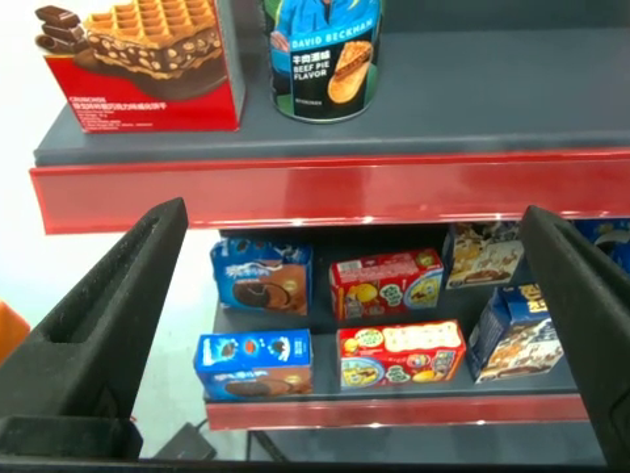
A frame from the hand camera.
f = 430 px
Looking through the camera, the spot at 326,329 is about 0.598 metres away.
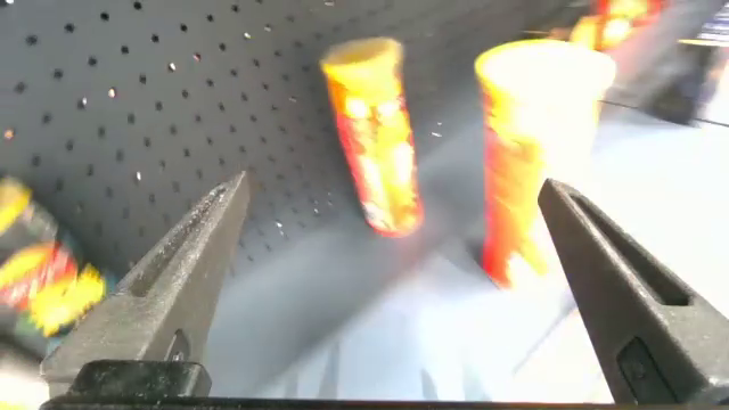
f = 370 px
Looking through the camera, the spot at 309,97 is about 0.409 metres away.
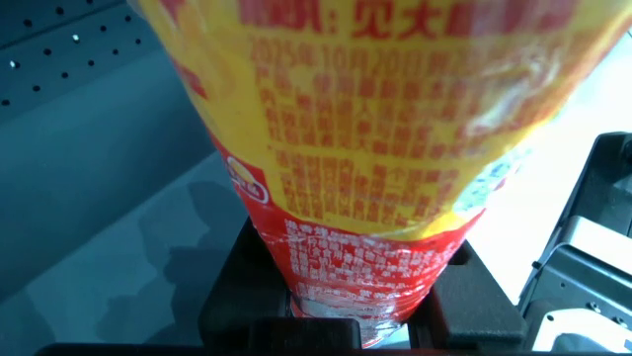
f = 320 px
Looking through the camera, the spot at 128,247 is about 0.227 metres away.
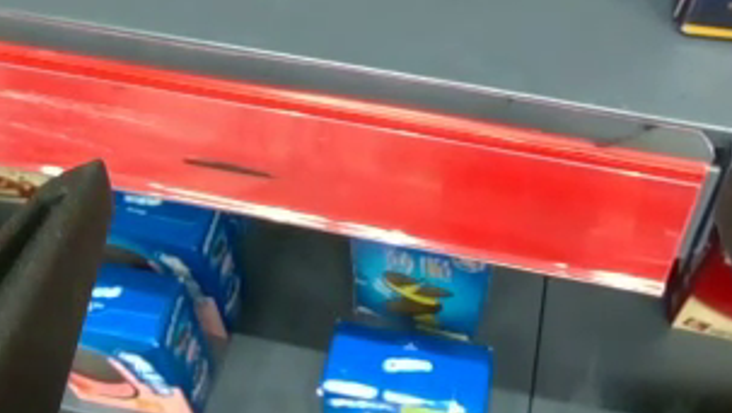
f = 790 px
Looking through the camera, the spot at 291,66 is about 0.217 metres away.
